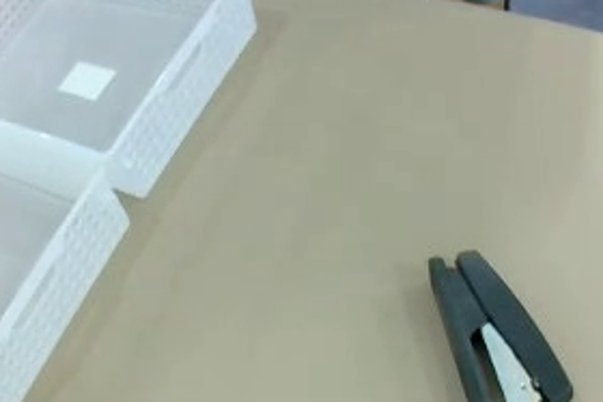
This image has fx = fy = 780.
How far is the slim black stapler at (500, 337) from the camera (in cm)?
48.1
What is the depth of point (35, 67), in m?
0.726
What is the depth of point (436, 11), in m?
0.621
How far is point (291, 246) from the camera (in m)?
0.557
